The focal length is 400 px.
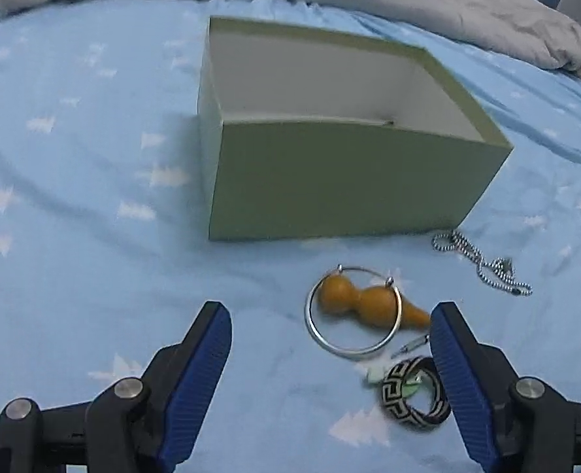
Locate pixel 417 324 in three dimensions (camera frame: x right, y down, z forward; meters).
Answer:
(0.091, 0.064, 0.277)

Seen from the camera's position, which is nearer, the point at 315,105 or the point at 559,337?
the point at 559,337

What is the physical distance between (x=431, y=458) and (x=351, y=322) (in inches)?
4.41

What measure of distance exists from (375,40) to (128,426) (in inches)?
16.16

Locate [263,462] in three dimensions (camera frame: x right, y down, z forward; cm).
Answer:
(-1.8, 12.9, 20.6)

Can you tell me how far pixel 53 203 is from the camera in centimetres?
29.4

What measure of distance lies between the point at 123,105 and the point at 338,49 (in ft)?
0.78

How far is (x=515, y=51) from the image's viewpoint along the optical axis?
829mm

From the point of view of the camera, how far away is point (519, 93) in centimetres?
67.8

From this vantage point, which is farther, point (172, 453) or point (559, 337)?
point (559, 337)

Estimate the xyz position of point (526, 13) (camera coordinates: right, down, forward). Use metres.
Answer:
(0.679, -0.644, 0.895)

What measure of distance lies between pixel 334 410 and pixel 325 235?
5.69 inches

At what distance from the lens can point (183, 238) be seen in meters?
0.30

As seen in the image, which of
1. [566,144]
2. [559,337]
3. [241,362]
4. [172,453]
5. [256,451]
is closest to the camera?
[172,453]

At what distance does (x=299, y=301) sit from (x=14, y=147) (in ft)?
1.02

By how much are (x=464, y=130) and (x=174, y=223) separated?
0.28 metres

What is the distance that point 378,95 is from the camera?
43.7 cm

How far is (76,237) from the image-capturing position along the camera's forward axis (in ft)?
0.92

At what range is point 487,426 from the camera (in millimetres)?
70

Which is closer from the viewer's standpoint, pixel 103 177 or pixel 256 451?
pixel 256 451

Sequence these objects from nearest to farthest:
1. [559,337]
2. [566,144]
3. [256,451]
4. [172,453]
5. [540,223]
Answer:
1. [172,453]
2. [256,451]
3. [559,337]
4. [540,223]
5. [566,144]

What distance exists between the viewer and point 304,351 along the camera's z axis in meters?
0.26

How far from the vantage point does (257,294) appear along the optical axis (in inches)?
11.15
